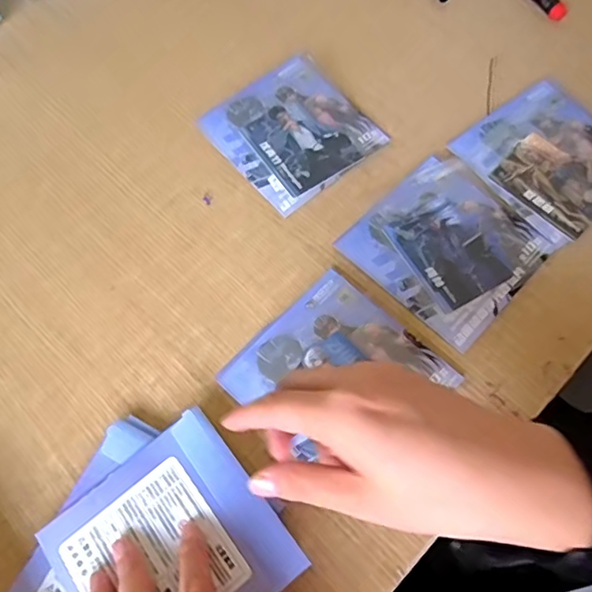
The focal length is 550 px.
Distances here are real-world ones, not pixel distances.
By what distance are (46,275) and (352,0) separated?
0.431 metres

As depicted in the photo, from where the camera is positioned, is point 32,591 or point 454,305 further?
point 454,305

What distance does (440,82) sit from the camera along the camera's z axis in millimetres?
547

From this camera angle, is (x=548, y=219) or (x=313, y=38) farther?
(x=313, y=38)

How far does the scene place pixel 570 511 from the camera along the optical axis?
0.855ft

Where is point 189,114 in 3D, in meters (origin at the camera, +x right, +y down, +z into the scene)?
(-0.102, -0.173, 0.523)

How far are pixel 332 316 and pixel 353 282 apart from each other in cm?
4.0

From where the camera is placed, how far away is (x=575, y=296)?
0.443 m

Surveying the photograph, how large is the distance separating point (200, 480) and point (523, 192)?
0.356m

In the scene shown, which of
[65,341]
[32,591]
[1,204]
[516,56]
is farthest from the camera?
[516,56]

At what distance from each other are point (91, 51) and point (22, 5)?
0.349 ft

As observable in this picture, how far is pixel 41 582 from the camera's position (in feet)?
1.170

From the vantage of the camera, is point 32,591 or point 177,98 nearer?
point 32,591

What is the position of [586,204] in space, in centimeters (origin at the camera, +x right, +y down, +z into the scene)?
(25.0, -7.8, 47.1)

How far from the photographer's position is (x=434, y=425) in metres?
0.269

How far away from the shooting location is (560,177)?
1.577 feet

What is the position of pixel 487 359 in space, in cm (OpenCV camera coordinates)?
(14.8, 4.9, 42.2)

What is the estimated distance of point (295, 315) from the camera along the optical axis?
0.432 meters

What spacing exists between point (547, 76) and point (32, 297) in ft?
1.685

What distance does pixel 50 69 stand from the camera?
1.823ft

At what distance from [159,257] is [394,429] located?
0.274 m

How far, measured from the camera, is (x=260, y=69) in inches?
21.44

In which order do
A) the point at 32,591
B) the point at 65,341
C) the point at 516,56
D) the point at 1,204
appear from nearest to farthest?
the point at 32,591, the point at 65,341, the point at 1,204, the point at 516,56
